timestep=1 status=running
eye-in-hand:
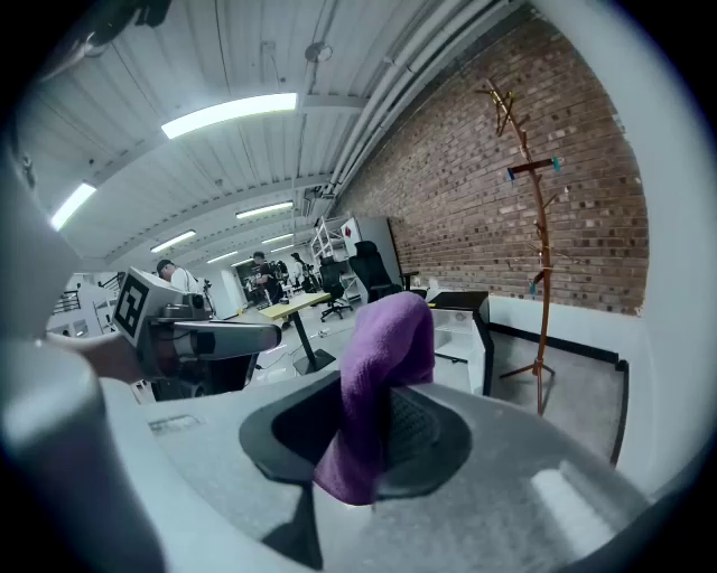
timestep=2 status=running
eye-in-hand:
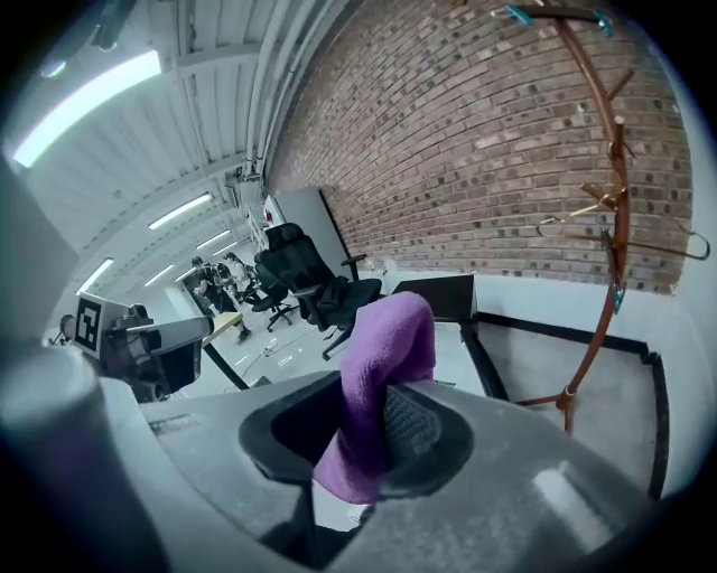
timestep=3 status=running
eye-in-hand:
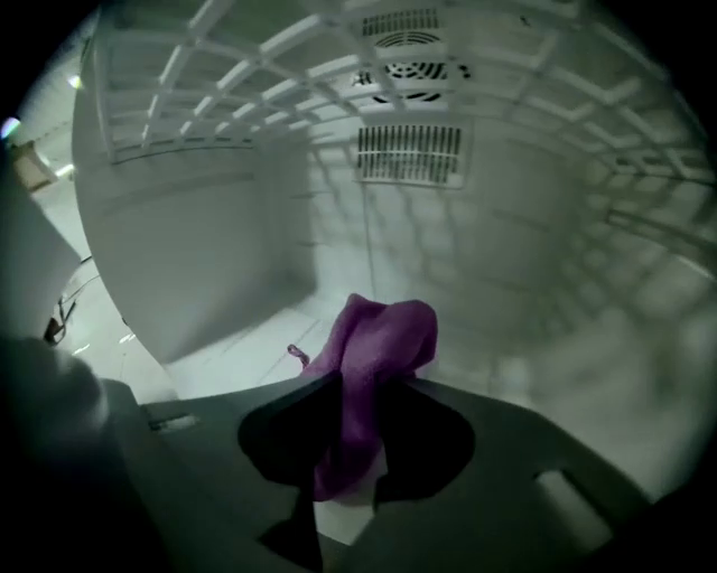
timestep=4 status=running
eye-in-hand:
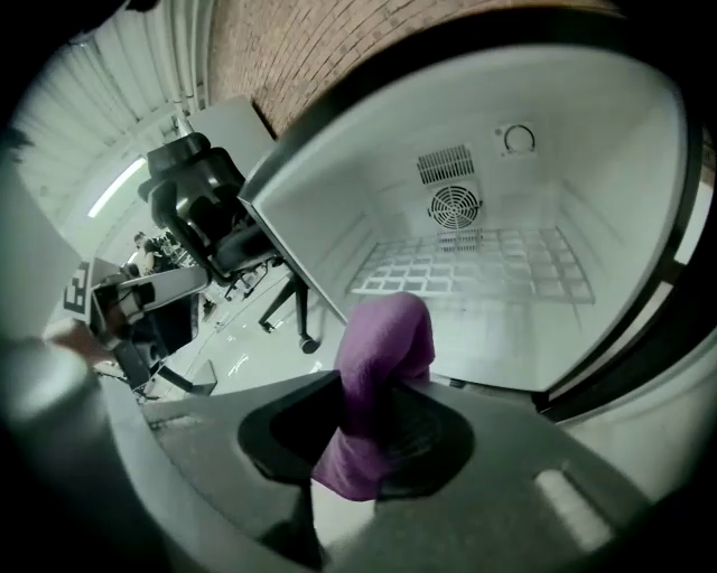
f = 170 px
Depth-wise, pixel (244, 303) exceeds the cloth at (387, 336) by 1.29 m.
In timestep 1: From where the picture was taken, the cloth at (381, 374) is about 0.08 m away.
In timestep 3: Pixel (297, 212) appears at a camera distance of 0.19 m.
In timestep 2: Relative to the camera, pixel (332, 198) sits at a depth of 1.66 m.
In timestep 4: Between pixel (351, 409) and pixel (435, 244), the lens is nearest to pixel (351, 409).
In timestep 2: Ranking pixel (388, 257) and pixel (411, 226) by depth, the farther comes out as pixel (388, 257).
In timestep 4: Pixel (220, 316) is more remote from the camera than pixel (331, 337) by 0.90 m.
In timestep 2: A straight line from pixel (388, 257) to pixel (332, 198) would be 0.88 m long.
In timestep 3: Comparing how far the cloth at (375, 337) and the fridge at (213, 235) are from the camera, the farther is the fridge.
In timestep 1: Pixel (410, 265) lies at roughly 2.31 m from the camera.
